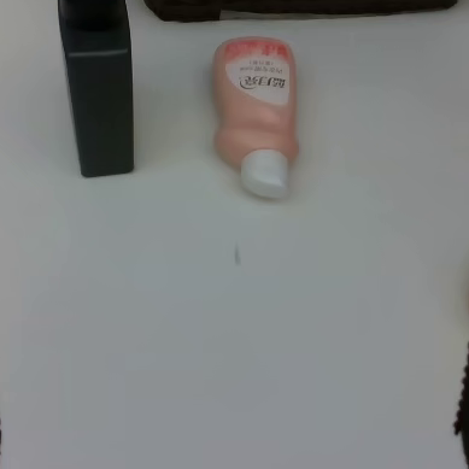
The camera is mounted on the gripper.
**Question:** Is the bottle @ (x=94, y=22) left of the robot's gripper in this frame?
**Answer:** Yes

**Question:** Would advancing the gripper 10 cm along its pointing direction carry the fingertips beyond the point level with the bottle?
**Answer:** No

